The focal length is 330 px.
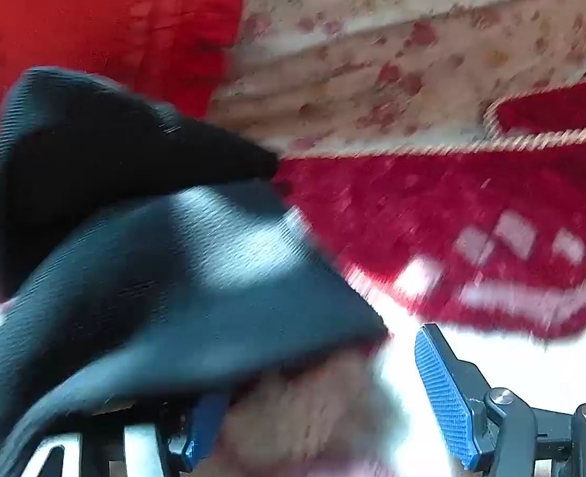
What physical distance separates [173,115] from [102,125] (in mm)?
36

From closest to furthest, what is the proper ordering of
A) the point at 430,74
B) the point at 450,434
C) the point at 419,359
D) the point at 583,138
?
1. the point at 450,434
2. the point at 419,359
3. the point at 583,138
4. the point at 430,74

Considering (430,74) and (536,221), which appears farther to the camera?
(430,74)

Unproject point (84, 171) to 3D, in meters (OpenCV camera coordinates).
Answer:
(-0.094, -0.030, 0.123)

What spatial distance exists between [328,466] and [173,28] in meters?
0.28

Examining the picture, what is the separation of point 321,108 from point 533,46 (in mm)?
241

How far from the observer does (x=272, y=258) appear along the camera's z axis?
0.400ft

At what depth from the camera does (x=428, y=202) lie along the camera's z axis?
16.0 cm

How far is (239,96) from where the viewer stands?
278 millimetres

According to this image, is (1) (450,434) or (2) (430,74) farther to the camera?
(2) (430,74)

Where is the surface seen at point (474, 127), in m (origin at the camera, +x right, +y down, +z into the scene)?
(0.170, -0.108, 0.265)

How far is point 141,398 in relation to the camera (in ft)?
0.24

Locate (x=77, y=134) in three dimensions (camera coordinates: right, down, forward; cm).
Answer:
(-9.6, -4.6, 11.7)

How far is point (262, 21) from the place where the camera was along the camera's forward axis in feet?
0.81

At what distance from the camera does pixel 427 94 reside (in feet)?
0.89

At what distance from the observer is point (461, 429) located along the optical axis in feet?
0.21

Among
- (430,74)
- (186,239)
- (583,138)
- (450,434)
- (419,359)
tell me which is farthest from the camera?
(430,74)

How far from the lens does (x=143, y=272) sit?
108 millimetres

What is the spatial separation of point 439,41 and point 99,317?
32.6 centimetres

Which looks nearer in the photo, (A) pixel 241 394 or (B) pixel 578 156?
(A) pixel 241 394

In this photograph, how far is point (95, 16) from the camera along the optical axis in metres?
0.17

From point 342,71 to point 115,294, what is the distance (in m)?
0.26

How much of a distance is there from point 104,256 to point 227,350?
5.8 cm
